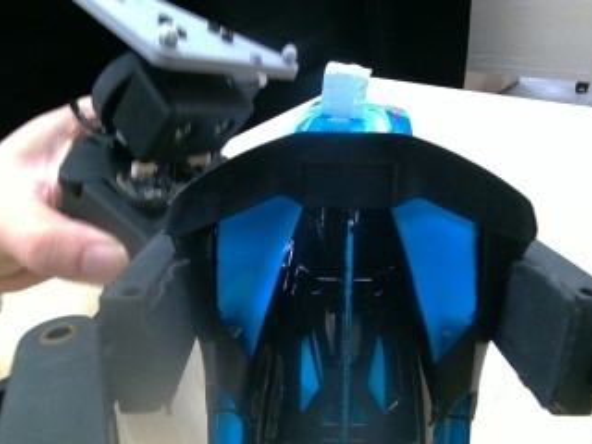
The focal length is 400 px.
What distance separates the point at <463, 200> from the camera, in centimeters? Leave out the unit. 7.2
How far into the scene is the blue-black toy at <345, 306>, counting from the camera, in centimeters? Leave out the unit. 8.3
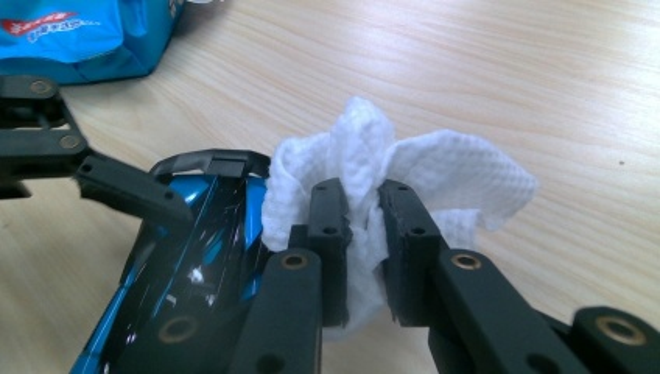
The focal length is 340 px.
What distance separates the bunched white wipe at <435, 170> from the camera, in centimeters? Leave out the unit. 8.7
How far into the scene is the point at <184, 45>, counting from the camera, in centimeters? Leave out the unit. 27.0
